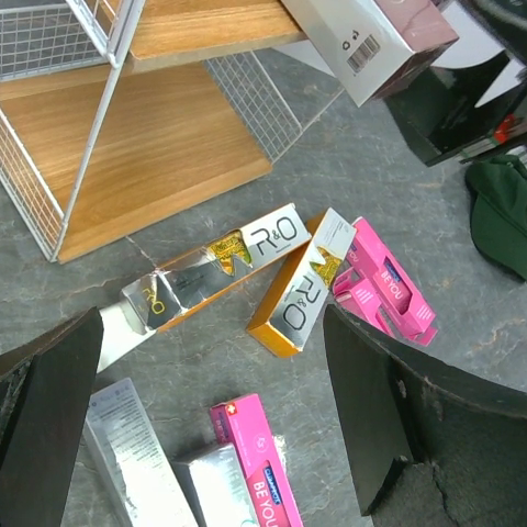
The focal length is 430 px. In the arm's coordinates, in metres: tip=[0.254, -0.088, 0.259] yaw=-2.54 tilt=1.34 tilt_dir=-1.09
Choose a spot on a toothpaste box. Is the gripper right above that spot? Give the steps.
Toothpaste box: at (212, 480)
Going straight down, the gripper lands at: (80, 403)
Gap right in the image ≈ 0.104 m
Gap up in the image ≈ -0.058 m
Image right, in the arm's axes = (cos(yaw), sin(yaw)) = (cos(-2.54), sin(-2.54)) = (-0.824, -0.566)
Image up, in the arm's axes = (-sin(yaw), cos(yaw)) = (0.566, -0.824)
Move = gap right * image right + gap up * image up = 0.104 * (-0.824, -0.566) + (-0.058) * (0.566, -0.824) = (-0.119, -0.011) m
New position = tip + move = (0.254, -0.088) + (-0.119, -0.011) = (0.135, -0.099) m
Distance to move = sqrt((-0.119)^2 + (-0.011)^2) = 0.120 m
Lined up (within 0.02 m)? 0.120 >= 0.02, so no
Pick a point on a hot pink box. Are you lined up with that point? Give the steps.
Hot pink box: at (370, 257)
Going straight down, the gripper lands at: (80, 403)
Gap right in the image ≈ 0.321 m
Gap up in the image ≈ 0.187 m
Image right, in the arm's axes = (cos(yaw), sin(yaw)) = (cos(-2.54), sin(-2.54)) = (-0.824, -0.566)
Image up, in the arm's axes = (-sin(yaw), cos(yaw)) = (0.566, -0.824)
Move = gap right * image right + gap up * image up = 0.321 * (-0.824, -0.566) + 0.187 * (0.566, -0.824) = (-0.159, -0.336) m
New position = tip + move = (0.254, -0.088) + (-0.159, -0.336) = (0.095, -0.424) m
Distance to move = sqrt((-0.159)^2 + (-0.336)^2) = 0.372 m
Lined up (within 0.02 m)? 0.372 >= 0.02, so no
